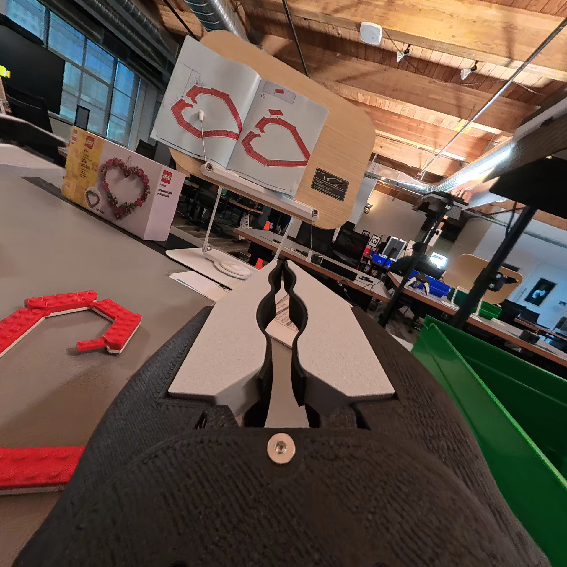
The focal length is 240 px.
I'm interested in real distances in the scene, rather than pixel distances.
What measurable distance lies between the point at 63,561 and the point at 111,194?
1.805 ft

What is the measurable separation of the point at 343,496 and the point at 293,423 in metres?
0.173

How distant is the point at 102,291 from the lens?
258 millimetres

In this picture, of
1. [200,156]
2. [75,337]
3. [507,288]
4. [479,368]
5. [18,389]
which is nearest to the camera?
[18,389]

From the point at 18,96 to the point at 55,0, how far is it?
4.908m

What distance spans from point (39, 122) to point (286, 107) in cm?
235.0

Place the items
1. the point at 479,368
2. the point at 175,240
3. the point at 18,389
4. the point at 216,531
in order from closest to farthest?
the point at 216,531 < the point at 18,389 < the point at 479,368 < the point at 175,240

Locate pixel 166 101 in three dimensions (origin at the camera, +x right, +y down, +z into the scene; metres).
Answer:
(-0.182, -0.282, 0.368)

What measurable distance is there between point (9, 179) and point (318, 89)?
2.036ft

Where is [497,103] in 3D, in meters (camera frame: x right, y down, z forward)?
(2.997, -2.522, 3.328)

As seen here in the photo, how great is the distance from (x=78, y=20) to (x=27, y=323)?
25.325 ft

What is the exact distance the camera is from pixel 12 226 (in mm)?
311

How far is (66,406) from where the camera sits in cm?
14.4

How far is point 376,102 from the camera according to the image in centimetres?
459.2

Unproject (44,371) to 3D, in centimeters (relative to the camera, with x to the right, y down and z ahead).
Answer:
(-15.8, 5.8, 15.7)

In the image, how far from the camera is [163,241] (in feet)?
1.605

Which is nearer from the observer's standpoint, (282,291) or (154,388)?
(154,388)

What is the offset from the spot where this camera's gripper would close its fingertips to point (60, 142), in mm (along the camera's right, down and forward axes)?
(-190, -107, 49)

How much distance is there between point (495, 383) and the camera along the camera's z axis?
0.924 feet

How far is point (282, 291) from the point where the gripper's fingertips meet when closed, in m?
0.326

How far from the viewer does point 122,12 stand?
13.024ft

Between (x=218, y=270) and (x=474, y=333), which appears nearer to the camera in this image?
(x=218, y=270)

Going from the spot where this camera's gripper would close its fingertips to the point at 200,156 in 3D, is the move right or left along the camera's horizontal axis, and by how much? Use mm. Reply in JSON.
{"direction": "left", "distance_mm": 134}

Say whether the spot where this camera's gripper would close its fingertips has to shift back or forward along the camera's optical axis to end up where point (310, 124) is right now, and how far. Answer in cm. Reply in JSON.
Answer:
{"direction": "forward", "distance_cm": 24.9}

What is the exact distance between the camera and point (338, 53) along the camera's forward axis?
3769 millimetres

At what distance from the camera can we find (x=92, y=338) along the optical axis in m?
0.197

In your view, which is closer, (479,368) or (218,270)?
(479,368)
